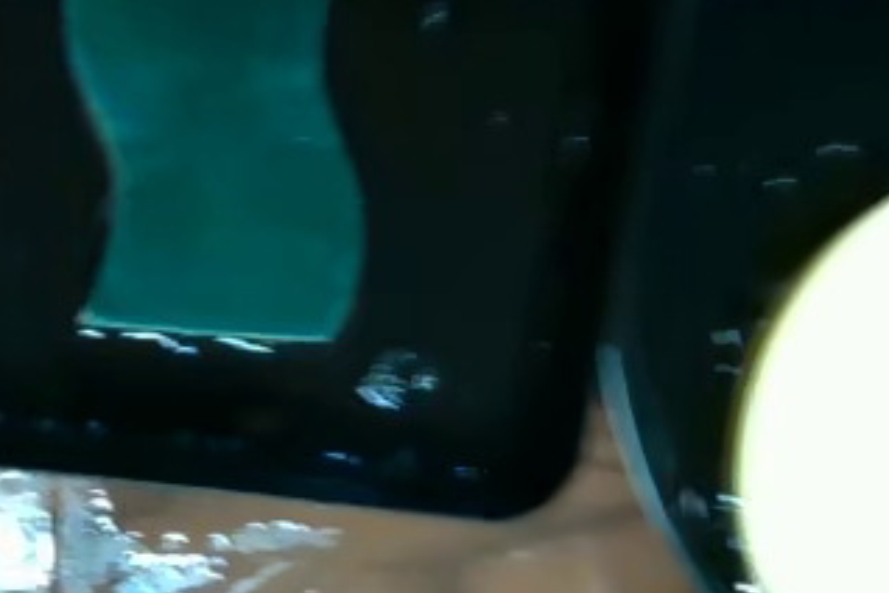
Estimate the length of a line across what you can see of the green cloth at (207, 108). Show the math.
Real size ≈ 6.7 cm
Edge pixels: (88, 110), (332, 107)
Size in pixels = √((332 − 88)² + (110 − 107)²) = 244 px
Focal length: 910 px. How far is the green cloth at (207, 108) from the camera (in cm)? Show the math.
Distance from the camera = focal length × real size / size in pixels = 910 × 6.7 / 244 = 25.0 cm
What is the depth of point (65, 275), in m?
0.26
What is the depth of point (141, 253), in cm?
25.1
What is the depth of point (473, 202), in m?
0.27
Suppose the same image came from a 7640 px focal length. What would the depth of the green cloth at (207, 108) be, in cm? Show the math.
Distance from the camera = focal length × real size / size in pixels = 7640 × 6.7 / 244 = 209.8 cm
